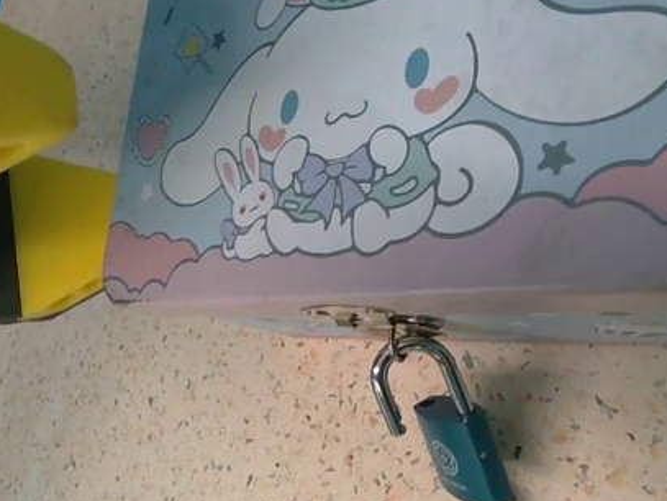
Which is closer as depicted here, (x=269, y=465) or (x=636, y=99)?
(x=636, y=99)

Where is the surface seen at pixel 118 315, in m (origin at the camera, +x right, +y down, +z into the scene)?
(-0.107, 0.032, 0.313)

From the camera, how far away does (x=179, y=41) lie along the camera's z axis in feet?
0.625

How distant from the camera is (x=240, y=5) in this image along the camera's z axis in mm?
174

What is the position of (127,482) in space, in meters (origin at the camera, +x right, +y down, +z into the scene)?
(-0.092, 0.103, 0.276)

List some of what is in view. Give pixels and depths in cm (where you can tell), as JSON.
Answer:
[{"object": "hasp", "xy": [361, 318]}, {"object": "blue padlock", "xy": [458, 457], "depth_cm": 15.6}]

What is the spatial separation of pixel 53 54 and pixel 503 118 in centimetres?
8.1

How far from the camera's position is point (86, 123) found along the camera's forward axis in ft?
1.276

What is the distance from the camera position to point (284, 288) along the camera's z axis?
13.7 cm

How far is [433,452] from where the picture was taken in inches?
6.44

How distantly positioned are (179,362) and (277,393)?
0.062 m

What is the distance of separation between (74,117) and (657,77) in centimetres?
9.7

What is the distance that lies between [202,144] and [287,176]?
1.44 inches

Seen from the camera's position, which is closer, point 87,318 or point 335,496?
point 335,496

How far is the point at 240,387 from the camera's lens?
0.804 ft

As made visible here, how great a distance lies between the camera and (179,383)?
27.0cm

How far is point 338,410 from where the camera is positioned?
0.697 ft

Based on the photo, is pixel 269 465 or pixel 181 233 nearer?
pixel 181 233
